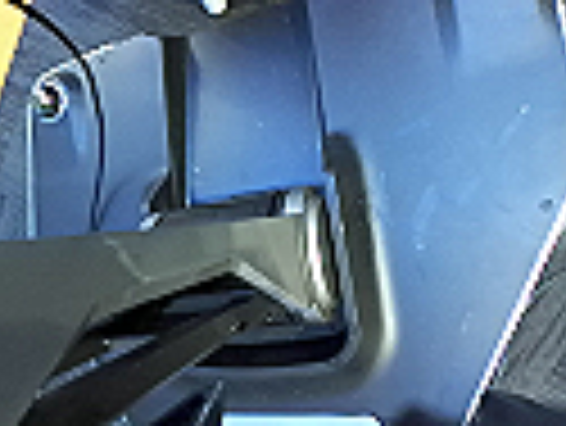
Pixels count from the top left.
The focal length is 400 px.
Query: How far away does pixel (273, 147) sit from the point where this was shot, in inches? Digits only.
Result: 19
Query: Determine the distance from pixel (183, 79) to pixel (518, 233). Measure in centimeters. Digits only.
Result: 44
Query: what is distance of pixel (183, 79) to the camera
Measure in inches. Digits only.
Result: 21
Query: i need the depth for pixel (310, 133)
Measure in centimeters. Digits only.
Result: 47
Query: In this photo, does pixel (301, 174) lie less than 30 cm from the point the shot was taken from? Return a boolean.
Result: False
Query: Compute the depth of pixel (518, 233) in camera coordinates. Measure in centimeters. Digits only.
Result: 36
